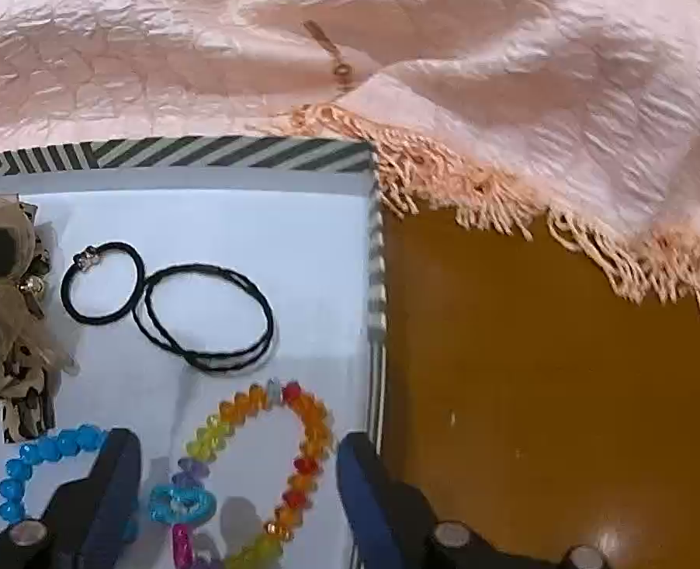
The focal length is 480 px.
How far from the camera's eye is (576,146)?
23.9cm

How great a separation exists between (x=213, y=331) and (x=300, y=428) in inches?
2.25

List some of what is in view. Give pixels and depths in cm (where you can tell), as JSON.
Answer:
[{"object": "pink fringed cloth", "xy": [334, 22], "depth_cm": 25.2}, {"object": "rainbow bead bracelet", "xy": [303, 449]}, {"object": "round brown table", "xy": [605, 449], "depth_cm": 18.0}, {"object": "beige ribbon hair tie", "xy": [15, 332]}, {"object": "blue bead bracelet", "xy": [35, 456]}]

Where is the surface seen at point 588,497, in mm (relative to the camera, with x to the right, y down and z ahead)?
(106, 84, 168)

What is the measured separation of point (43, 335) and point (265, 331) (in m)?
0.096

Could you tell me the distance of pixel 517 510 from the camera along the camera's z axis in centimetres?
16.5

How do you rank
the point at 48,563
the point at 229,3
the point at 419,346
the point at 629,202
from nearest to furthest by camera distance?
the point at 48,563 → the point at 419,346 → the point at 629,202 → the point at 229,3

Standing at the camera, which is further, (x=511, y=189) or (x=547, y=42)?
(x=511, y=189)

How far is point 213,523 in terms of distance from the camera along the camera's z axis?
0.152 m

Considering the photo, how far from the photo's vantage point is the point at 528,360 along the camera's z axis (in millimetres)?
202

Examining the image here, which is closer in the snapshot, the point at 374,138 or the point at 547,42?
the point at 547,42

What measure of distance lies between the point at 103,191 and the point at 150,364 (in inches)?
4.61

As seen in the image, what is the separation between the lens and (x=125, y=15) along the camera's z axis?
21.9cm

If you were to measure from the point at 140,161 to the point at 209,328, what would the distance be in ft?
0.334

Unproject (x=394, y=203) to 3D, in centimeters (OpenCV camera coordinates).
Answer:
(2.5, -4.2, 25.0)

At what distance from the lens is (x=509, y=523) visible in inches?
6.37

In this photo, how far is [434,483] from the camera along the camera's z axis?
17.0 centimetres

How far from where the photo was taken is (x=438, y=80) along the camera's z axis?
252 millimetres
